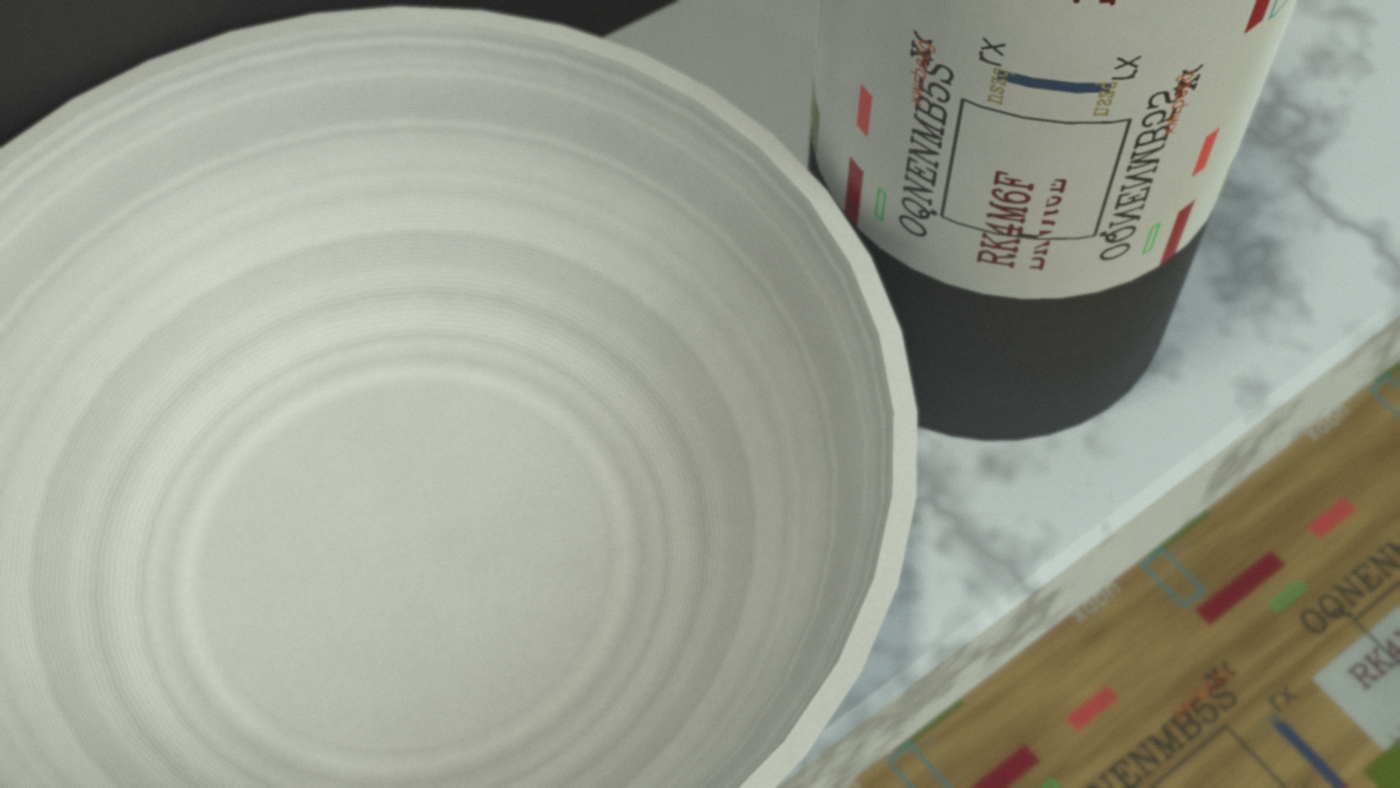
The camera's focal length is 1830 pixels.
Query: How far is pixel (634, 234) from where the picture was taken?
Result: 278mm
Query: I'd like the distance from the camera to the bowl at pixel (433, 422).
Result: 282mm
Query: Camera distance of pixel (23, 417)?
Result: 263mm
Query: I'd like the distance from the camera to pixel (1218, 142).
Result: 233mm
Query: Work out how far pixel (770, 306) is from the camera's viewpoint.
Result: 264mm
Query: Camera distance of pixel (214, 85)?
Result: 270mm
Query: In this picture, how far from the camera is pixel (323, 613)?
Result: 266mm
